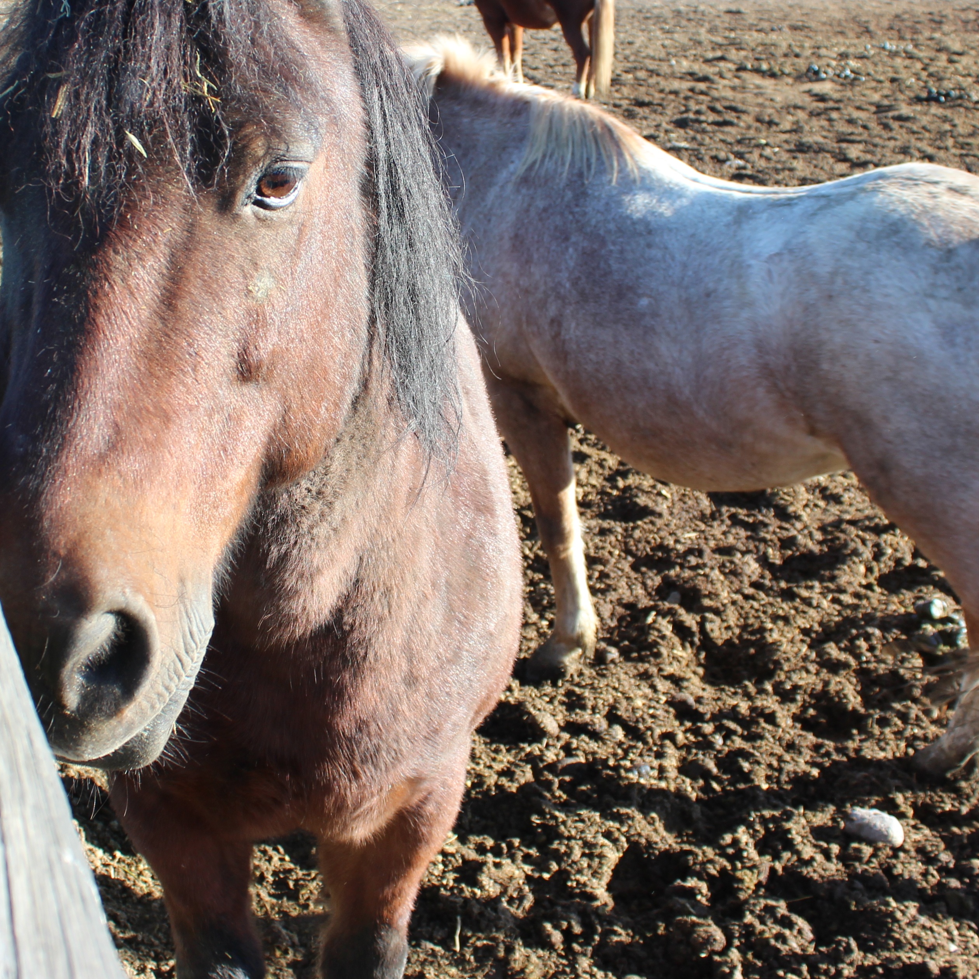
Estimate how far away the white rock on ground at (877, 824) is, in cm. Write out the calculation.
Edges: (842, 821), (904, 834)
Physical span: about 17.5 cm
Span in pixels = sqrt((904 - 842)^2 + (834 - 821)^2) = 63 px
Focal length: about 1050 px
Depth = focal length * physical span / span in pixels = 1050 * 17.5 / 63 = 291.7 cm
